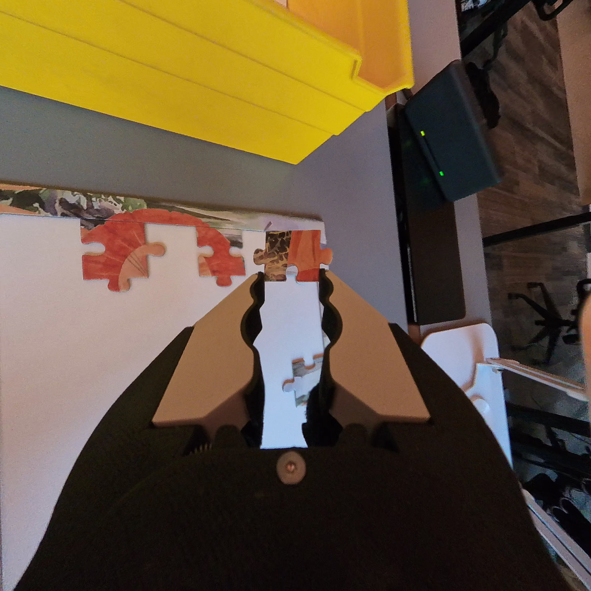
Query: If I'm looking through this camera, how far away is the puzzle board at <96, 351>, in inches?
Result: 5.4 inches
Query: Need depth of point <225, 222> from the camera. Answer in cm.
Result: 17.7 centimeters
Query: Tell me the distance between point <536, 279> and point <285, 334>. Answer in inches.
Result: 114.9 inches
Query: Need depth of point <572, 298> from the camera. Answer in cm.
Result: 258.3 centimeters
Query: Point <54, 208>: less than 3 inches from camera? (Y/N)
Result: N
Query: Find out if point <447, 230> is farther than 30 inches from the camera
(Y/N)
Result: N
